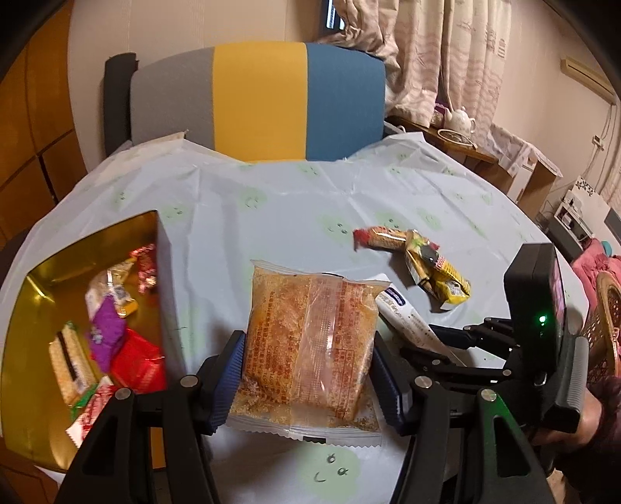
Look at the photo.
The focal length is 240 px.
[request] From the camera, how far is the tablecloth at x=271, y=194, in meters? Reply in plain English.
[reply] The camera depth at the tablecloth at x=271, y=194 is 0.373 metres.
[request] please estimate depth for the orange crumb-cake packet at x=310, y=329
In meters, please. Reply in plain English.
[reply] The estimated depth of the orange crumb-cake packet at x=310, y=329 from the camera is 0.104 metres.
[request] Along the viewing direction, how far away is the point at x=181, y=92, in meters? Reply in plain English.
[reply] The point at x=181, y=92 lies at roughly 0.652 metres from the camera.
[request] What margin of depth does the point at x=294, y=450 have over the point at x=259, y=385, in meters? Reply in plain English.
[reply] The range offset of the point at x=294, y=450 beyond the point at x=259, y=385 is 0.048 metres.
